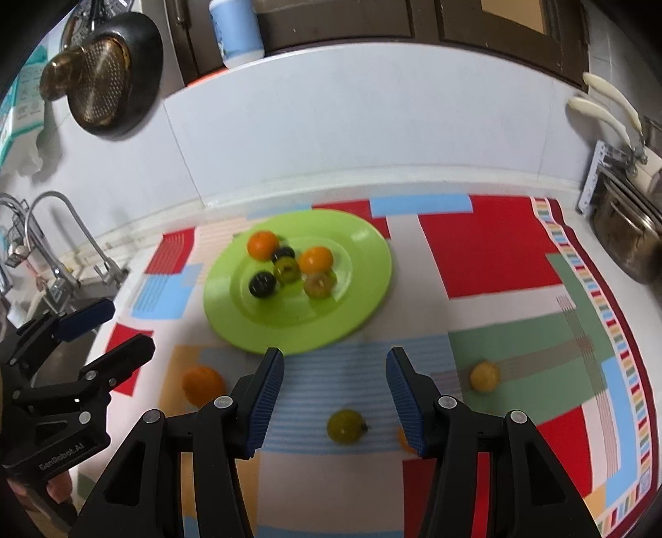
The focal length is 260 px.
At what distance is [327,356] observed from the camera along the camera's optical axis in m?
0.222

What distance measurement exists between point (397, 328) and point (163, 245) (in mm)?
408

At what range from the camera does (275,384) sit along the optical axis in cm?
10.2

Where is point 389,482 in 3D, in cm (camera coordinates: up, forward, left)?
(-14.5, 14.2, -4.0)

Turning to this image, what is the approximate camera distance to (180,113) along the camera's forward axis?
0.253 metres

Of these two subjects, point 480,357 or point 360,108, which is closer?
point 480,357

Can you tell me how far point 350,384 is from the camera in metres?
0.202

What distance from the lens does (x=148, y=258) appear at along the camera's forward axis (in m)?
0.388

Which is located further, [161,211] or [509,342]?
[161,211]

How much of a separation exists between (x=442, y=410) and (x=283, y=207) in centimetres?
35.5

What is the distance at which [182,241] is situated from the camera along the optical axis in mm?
376

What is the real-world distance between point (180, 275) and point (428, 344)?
1.126 feet

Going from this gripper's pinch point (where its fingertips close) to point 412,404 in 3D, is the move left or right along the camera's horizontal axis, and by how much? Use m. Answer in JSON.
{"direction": "right", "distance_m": 0.026}

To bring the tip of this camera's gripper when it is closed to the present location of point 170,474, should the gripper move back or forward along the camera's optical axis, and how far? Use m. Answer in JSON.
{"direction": "back", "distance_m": 0.083}

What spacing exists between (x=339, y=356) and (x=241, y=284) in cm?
15.0

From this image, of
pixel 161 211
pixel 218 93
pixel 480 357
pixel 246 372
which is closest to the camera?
pixel 480 357

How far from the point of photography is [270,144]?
0.309 m

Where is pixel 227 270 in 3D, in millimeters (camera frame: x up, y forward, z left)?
(17, 298, 134)

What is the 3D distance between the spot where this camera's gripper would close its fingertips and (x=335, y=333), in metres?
0.088

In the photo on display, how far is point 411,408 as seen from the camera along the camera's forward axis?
0.078 metres

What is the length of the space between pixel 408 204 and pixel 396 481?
1.102 feet

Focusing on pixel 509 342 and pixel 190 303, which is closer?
pixel 509 342

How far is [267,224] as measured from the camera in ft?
1.130

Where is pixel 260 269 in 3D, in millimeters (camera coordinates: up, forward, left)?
(18, 304, 92)

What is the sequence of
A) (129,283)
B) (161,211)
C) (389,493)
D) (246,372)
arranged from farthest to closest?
(161,211), (129,283), (246,372), (389,493)

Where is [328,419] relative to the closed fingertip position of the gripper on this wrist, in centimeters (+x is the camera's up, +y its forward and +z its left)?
(-6.3, 4.0, 0.6)

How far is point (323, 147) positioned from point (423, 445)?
35.0cm
